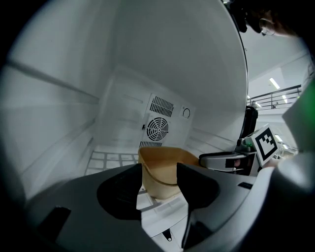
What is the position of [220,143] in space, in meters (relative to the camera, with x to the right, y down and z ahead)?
(0.223, 0.060, 0.220)

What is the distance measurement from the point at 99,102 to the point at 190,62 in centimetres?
19.0

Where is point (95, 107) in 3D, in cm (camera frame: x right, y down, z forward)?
(-11.8, -3.6, 11.1)

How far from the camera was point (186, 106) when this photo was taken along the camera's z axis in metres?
0.296

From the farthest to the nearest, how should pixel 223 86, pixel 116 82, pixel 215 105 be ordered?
pixel 215 105, pixel 116 82, pixel 223 86

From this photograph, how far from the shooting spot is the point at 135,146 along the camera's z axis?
0.227 metres

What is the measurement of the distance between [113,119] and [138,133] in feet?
0.280

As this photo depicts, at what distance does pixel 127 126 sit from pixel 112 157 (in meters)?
0.089

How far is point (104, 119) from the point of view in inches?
6.27

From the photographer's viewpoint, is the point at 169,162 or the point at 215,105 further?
the point at 215,105

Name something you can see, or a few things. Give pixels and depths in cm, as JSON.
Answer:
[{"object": "shallow tan rectangular container", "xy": [162, 160], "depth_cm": 16.1}]

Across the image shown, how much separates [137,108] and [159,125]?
0.270 ft

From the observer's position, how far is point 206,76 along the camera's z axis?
0.114 m

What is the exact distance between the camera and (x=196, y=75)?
12.2cm

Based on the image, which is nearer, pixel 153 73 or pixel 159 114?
pixel 153 73

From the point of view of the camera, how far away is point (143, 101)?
8.01 inches

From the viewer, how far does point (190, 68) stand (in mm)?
110

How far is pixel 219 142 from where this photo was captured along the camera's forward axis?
224 mm
